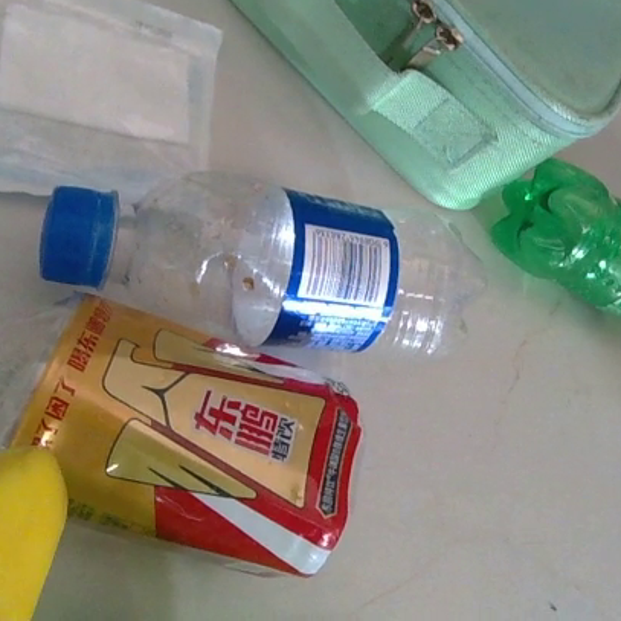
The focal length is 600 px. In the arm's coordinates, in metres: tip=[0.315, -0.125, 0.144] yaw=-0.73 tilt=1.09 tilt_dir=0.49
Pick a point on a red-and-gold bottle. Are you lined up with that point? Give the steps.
Red-and-gold bottle: pixel (189, 447)
Where the gripper would land if lowered straight down: (193, 527)
Error right in the picture ≈ -0.005 m
Error up in the picture ≈ 0.018 m
Picture right, in the arm's axes = (cos(yaw), sin(yaw)) = (cos(-0.73), sin(-0.73)) = (0.745, -0.667)
Picture up, in the arm's axes = (-sin(yaw), cos(yaw)) = (0.667, 0.745)
Move = error right × picture right + error up × picture up = -0.005 × (0.745, -0.667) + 0.018 × (0.667, 0.745) = (0.008, 0.017) m
Goal = tip + move = (0.315, -0.125) + (0.008, 0.017) = (0.323, -0.108) m
Distance to move = √(0.008² + 0.017²) = 0.019 m
Lined up (within 0.02 m)? 0.019 < 0.02, so yes
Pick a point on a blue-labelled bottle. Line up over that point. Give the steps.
Blue-labelled bottle: pixel (275, 272)
Where the gripper would land if lowered straight down: (193, 527)
Error right in the picture ≈ 0.015 m
Error up in the picture ≈ 0.075 m
Picture right, in the arm's axes = (cos(yaw), sin(yaw)) = (cos(-0.73), sin(-0.73)) = (0.745, -0.667)
Picture up, in the arm's axes = (-sin(yaw), cos(yaw)) = (0.667, 0.745)
Move = error right × picture right + error up × picture up = 0.015 × (0.745, -0.667) + 0.075 × (0.667, 0.745) = (0.061, 0.046) m
Goal = tip + move = (0.315, -0.125) + (0.061, 0.046) = (0.376, -0.079) m
Distance to move = √(0.061² + 0.046²) = 0.076 m
Lined up already (within 0.02 m)? 0.076 ≥ 0.02, so no
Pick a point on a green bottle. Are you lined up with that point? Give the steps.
Green bottle: pixel (612, 255)
Where the gripper would land if lowered straight down: (193, 527)
Error right in the picture ≈ 0.200 m
Error up in the picture ≈ 0.136 m
Picture right, in the arm's axes = (cos(yaw), sin(yaw)) = (cos(-0.73), sin(-0.73)) = (0.745, -0.667)
Picture up, in the arm's axes = (-sin(yaw), cos(yaw)) = (0.667, 0.745)
Move = error right × picture right + error up × picture up = 0.200 × (0.745, -0.667) + 0.136 × (0.667, 0.745) = (0.240, -0.032) m
Goal = tip + move = (0.315, -0.125) + (0.240, -0.032) = (0.555, -0.157) m
Distance to move = √(0.240² + (-0.032)²) = 0.242 m
Lined up (within 0.02 m)? 0.242 ≥ 0.02, so no
